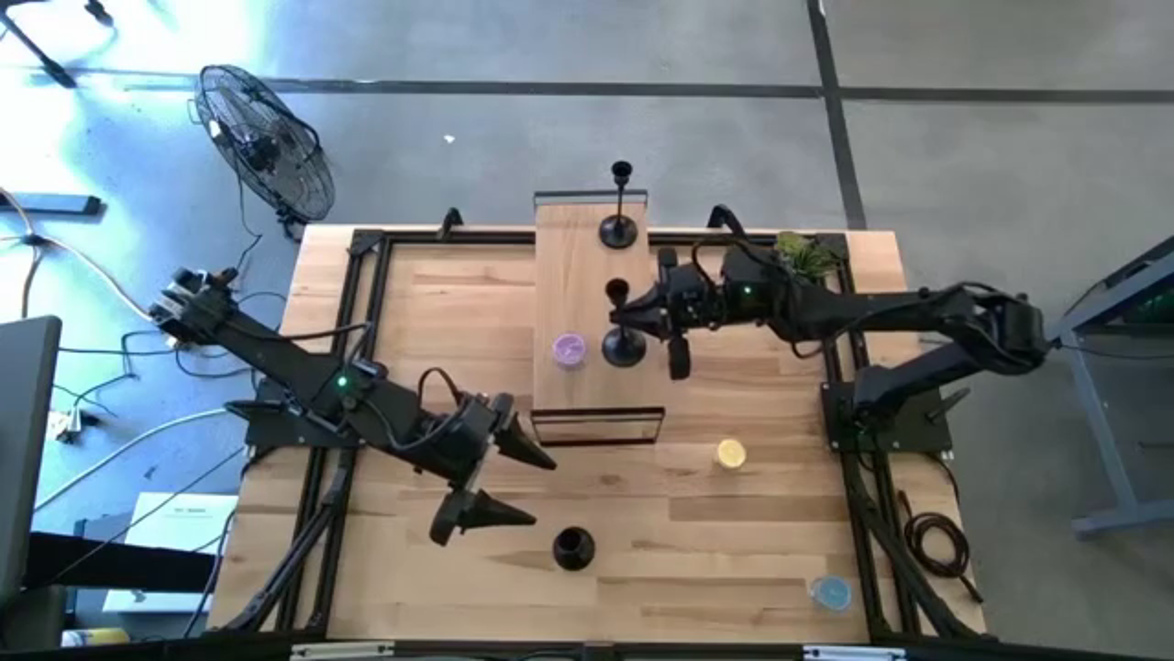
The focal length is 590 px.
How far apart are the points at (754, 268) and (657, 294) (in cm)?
13.9
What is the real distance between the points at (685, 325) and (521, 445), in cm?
27.9
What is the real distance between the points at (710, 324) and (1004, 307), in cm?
34.5
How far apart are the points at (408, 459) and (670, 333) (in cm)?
37.2
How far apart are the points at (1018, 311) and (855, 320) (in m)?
0.18
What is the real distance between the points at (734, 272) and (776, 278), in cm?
5.3
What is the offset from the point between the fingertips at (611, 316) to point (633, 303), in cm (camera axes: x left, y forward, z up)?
-3.0, -0.7, 1.8
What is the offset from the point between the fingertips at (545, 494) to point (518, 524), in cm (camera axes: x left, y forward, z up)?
2.7, -2.9, -2.3
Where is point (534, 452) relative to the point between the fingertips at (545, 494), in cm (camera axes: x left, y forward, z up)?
1.4, 1.9, 4.3
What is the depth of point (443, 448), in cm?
60.6
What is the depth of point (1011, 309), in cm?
68.7
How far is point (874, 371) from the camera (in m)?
0.90
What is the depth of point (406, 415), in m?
0.56
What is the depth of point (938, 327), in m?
0.68
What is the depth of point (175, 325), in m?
0.67
